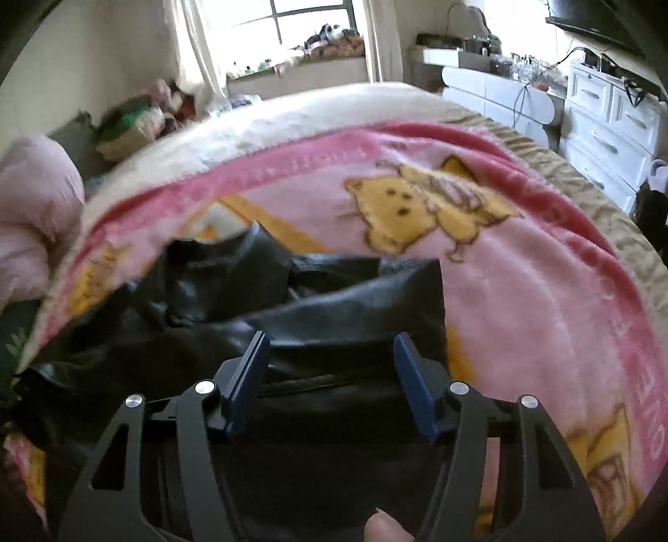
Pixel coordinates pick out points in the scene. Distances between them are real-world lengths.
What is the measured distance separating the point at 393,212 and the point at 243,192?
0.24m

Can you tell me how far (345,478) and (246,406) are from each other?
0.08m

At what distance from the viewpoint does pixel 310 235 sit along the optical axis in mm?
276

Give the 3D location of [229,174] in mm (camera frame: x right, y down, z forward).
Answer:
(-202, -197, 450)

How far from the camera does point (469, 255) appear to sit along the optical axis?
0.712 ft

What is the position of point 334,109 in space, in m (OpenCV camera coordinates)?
(0.007, -0.550, 0.729)

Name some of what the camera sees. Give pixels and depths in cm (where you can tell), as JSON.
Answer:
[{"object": "pink duvet", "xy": [29, 209]}, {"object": "jacket", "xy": [334, 300], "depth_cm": 17.1}]

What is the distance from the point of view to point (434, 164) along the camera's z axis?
34.5 cm

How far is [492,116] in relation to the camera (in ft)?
3.69

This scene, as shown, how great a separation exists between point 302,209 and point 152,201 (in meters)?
0.41

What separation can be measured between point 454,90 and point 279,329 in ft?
6.85

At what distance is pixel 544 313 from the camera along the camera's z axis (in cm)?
15.6

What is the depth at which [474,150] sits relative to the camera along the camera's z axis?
343 mm

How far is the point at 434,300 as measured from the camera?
0.513 ft

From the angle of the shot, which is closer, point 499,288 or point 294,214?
point 499,288

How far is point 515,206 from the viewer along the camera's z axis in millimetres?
247

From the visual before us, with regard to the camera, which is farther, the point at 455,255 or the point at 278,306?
the point at 455,255

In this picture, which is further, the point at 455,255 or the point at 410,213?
the point at 410,213
